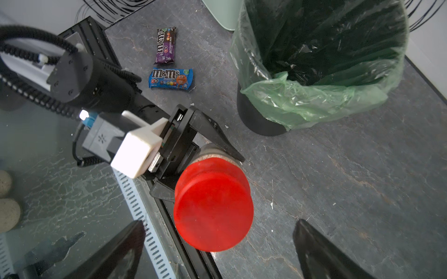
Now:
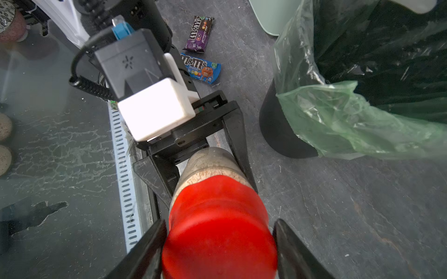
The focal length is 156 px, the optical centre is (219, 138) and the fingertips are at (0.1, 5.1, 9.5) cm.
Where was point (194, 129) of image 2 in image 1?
[175, 144]
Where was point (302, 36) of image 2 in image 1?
[245, 43]
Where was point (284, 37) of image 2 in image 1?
[234, 43]
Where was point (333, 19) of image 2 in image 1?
[271, 17]
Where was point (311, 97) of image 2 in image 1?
[262, 89]
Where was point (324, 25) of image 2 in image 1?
[265, 23]
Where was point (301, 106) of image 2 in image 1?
[258, 97]
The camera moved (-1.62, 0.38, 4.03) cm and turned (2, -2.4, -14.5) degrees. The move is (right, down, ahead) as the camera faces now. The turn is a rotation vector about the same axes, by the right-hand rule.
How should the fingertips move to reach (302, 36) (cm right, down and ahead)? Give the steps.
Match in image 1: (245, 43)
Lens distortion: small
Without the rotation = (245, 43) rotated by (-2, 2.4, 14.5) degrees = (273, 59)
Parallax in x = 273 - 302 = -29 px
Pixels from centre = 273 - 219 = 54 px
Depth = (focal length * move right - pixels from centre * move ahead) / parallax = (156 * (-1.62) - 54 * 4.03) / (-29) = (-252.72 - 217.62) / (-29) = -470.34 / (-29) = 16.2 cm
Right of the camera ~ 8.7 cm
Down from the camera ~ -9.9 cm
From the fingertips = (right, down, depth) - fingertips = (8.7, -9.9, 16.2) - (0.1, 5.1, 9.5) = (8.6, -15.0, 6.7) cm
Between the fingers? no
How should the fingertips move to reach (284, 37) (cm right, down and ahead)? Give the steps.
Match in image 1: (234, 43)
Lens distortion: small, but non-square pixels can throw off triangulation
Depth ~ 18.5 cm
Right of the camera ~ 7.8 cm
Down from the camera ~ -11.2 cm
From the fingertips = (right, down, depth) - fingertips = (7.8, -11.2, 18.5) - (0.1, 5.1, 9.5) = (7.7, -16.3, 9.0) cm
Between the fingers? no
